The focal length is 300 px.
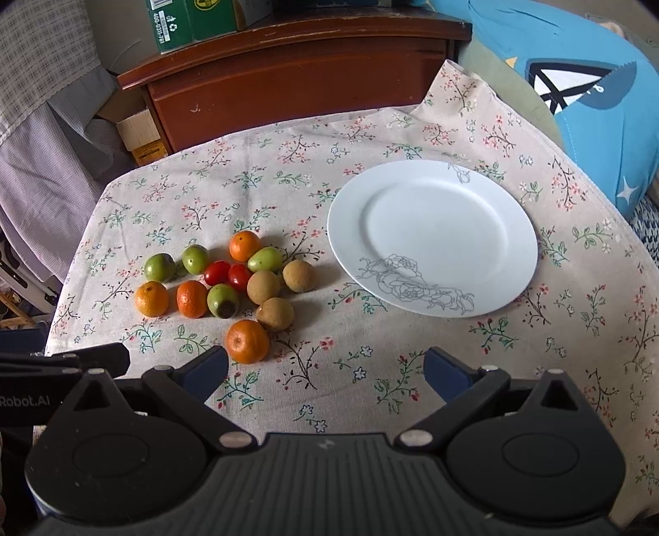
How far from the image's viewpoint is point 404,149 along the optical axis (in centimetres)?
35.5

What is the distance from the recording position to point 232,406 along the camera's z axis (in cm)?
20.6

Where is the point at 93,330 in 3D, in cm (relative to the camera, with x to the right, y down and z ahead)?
(-24.6, 5.6, 25.4)

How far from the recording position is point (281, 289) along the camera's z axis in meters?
0.259

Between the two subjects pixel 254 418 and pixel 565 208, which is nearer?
pixel 254 418

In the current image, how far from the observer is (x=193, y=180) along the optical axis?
0.375 m

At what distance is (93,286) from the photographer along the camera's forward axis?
28.8 centimetres

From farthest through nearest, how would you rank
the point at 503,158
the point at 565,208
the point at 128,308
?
the point at 503,158 > the point at 128,308 > the point at 565,208

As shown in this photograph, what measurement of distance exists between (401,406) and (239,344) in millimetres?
123

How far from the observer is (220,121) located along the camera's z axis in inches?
15.52

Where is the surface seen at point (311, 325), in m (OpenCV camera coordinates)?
(-0.011, 0.038, 0.241)

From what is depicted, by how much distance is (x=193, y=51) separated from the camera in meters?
0.284

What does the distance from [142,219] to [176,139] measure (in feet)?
0.487

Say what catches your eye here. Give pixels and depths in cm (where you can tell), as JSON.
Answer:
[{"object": "white plate", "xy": [506, 284], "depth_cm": 22.6}, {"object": "blue cushion", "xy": [584, 95]}]

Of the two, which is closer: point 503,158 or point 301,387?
point 301,387

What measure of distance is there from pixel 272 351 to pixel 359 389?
0.073 meters

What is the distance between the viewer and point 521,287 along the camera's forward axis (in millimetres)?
219

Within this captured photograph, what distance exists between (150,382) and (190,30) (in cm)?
40.7
